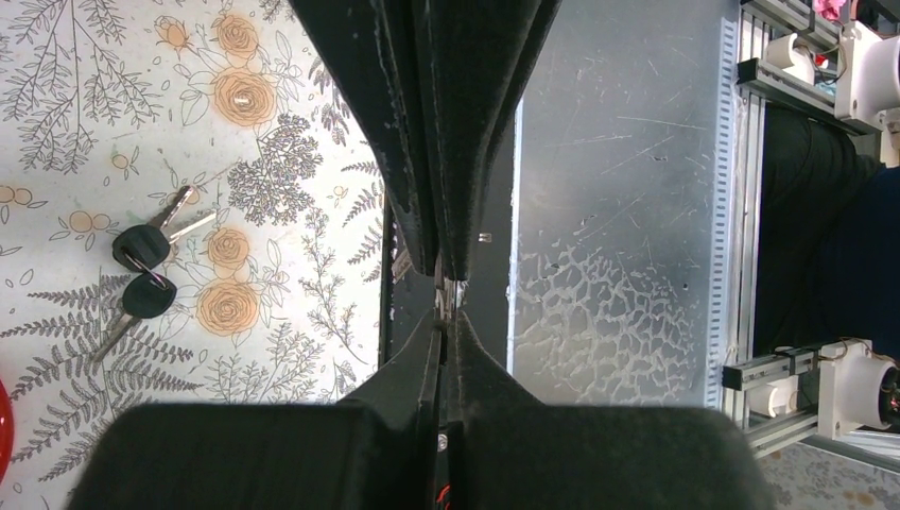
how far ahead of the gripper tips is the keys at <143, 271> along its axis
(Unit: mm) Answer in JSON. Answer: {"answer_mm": 94}
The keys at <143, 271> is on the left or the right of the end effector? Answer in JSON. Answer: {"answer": "left"}
